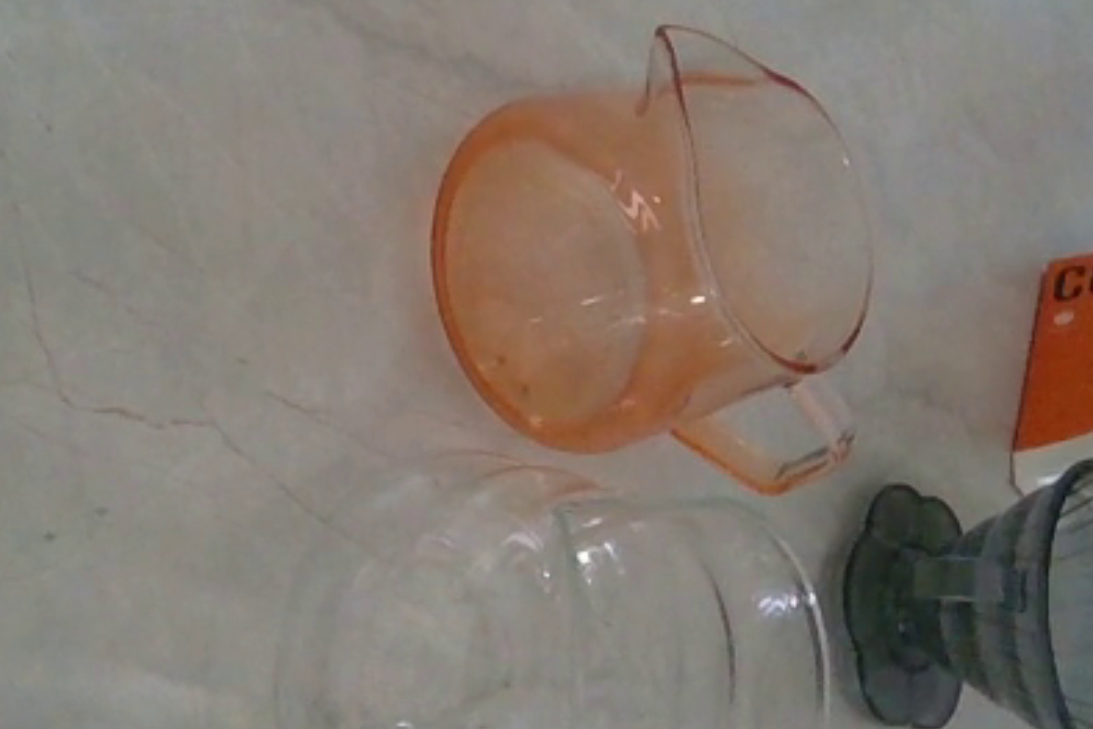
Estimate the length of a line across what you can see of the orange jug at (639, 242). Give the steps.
True size: about 11.7 cm
Edge pixels: (438, 199), (869, 291)
Apparent size = sqrt((869 - 438)^2 + (291 - 199)^2) = 441 px
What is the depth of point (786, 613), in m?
0.387
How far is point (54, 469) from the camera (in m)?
0.230
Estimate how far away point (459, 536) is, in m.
0.298
